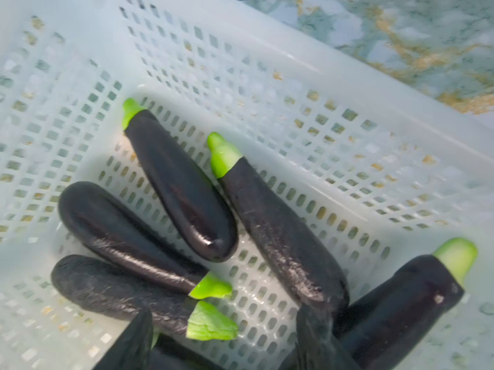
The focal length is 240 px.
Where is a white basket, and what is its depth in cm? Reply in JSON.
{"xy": [396, 176], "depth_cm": 14.5}
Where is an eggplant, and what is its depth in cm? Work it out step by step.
Pixel: (195, 206)
Edge pixels: (123, 108), (230, 256)
Apparent size = sqrt((230 - 123)**2 + (256 - 108)**2) = 183 px
Real size ~ 14.6 cm
Depth = focal length * real size / apparent size = 240 * 14.6 / 183 = 19.1 cm
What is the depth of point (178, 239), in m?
0.21
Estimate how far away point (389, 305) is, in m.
0.15
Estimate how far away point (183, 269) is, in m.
0.19
